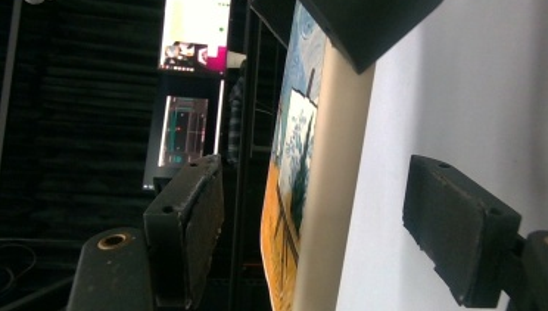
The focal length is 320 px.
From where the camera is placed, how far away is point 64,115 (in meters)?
1.975

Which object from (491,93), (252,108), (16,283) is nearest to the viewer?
(491,93)

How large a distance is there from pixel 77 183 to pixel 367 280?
2.087 m

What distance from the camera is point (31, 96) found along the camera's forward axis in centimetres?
197.2

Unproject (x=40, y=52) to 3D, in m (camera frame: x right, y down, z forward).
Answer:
(-1.422, -0.629, 2.002)

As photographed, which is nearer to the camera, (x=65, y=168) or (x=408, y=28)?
(x=408, y=28)

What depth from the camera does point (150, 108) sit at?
2.015 metres

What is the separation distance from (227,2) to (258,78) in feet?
1.548

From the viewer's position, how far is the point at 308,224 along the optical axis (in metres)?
0.083

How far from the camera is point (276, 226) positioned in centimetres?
12.1

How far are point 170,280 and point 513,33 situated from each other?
174 mm

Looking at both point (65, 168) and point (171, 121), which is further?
point (65, 168)

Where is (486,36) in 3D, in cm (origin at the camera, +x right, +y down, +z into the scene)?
(10.9, -6.1, 15.9)

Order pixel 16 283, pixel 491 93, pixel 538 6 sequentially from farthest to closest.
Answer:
pixel 16 283 → pixel 491 93 → pixel 538 6

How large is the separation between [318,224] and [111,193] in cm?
212.3

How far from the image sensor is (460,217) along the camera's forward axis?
7.3 cm

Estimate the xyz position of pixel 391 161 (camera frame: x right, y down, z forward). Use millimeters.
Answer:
(92, 5, 247)

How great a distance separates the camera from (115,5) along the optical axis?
2067 millimetres

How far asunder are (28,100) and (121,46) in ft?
2.069

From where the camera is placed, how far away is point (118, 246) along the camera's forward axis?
0.232ft

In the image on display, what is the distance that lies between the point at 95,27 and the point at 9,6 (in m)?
0.489

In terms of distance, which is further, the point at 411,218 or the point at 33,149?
the point at 33,149

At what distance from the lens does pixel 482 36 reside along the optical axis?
16.2 centimetres
